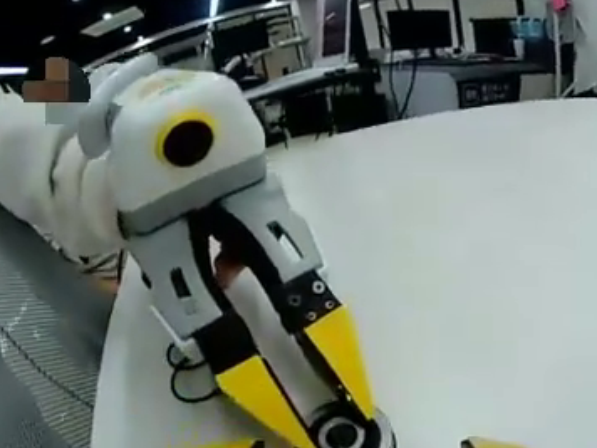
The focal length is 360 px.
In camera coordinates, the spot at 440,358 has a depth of 7 inches.
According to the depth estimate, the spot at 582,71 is 65 inches from the camera.
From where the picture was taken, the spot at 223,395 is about 7 inches away.
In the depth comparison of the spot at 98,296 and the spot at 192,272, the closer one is the spot at 192,272.
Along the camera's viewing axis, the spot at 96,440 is 6 inches out.
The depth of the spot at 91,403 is 8 inches.
